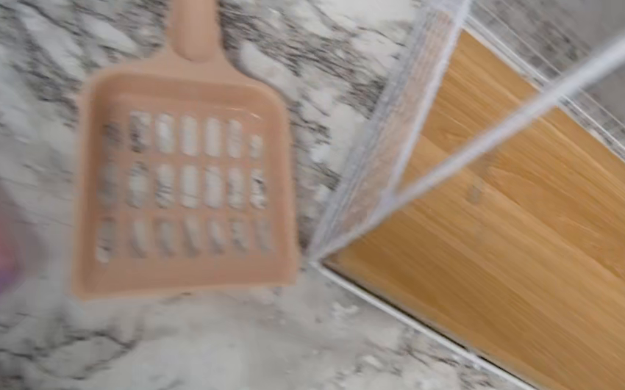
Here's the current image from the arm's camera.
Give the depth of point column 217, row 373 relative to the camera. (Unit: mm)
239 millimeters

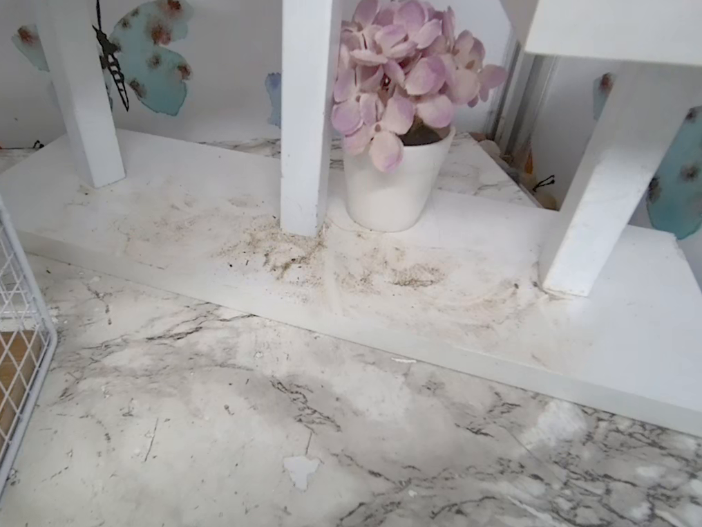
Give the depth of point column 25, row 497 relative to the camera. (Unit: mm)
167 millimeters

